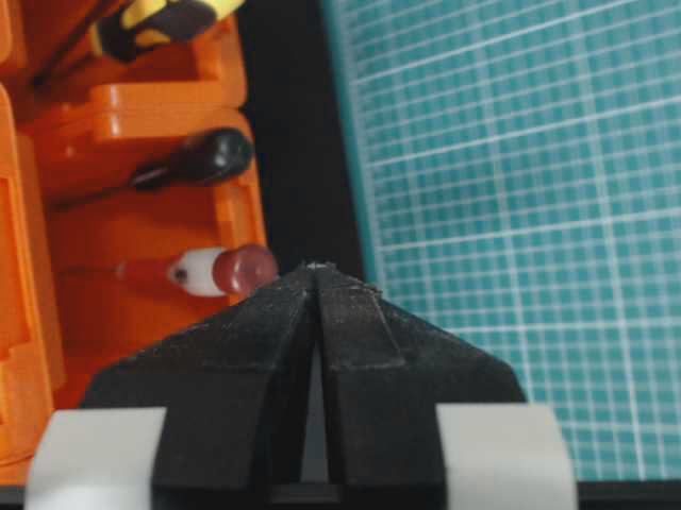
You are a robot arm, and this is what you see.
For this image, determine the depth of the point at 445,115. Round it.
The distance between the lens and the point at 445,115 is 15 inches.
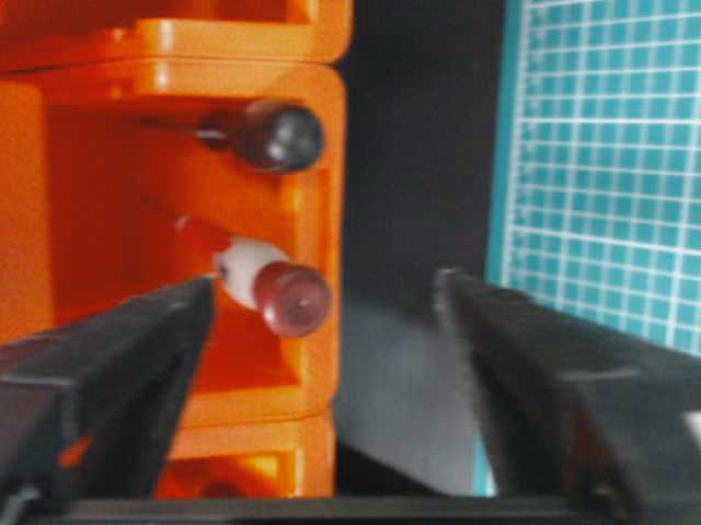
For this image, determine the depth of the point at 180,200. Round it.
The distance between the lens and the point at 180,200 is 12 inches.
